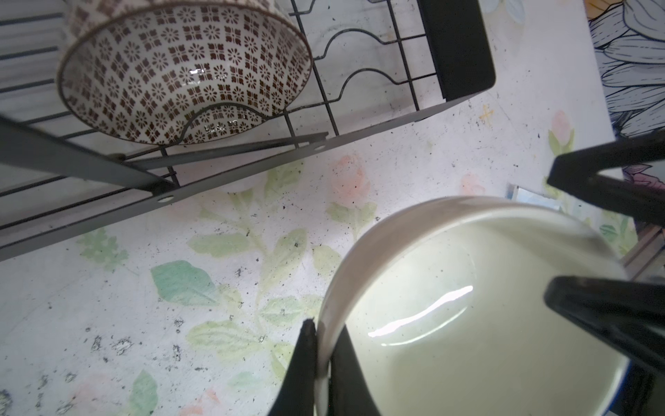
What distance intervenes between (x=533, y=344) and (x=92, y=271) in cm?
27.4

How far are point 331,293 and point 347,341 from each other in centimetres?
1.5

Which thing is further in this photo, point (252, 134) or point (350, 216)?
point (350, 216)

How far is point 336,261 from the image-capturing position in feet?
0.73

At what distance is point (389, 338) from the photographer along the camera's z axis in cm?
12.4

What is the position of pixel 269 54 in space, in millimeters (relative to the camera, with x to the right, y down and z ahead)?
(-36, -89, 153)

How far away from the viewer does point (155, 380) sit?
0.18 m

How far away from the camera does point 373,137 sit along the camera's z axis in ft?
0.77

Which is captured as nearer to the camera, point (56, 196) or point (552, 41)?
point (56, 196)

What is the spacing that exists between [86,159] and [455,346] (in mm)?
173

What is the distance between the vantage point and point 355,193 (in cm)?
23.0

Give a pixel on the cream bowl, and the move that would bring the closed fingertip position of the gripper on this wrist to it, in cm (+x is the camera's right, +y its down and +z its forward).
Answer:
(468, 305), offset (7.8, 0.2, 3.3)

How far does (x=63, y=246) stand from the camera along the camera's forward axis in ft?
0.53

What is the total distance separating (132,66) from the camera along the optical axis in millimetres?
135

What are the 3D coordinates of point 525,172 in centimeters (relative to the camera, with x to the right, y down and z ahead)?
(26.3, -3.4, 30.5)

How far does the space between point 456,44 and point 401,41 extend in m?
0.06

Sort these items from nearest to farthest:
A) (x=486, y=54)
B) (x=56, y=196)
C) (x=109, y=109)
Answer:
(x=109, y=109), (x=56, y=196), (x=486, y=54)

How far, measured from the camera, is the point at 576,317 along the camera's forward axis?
0.08m
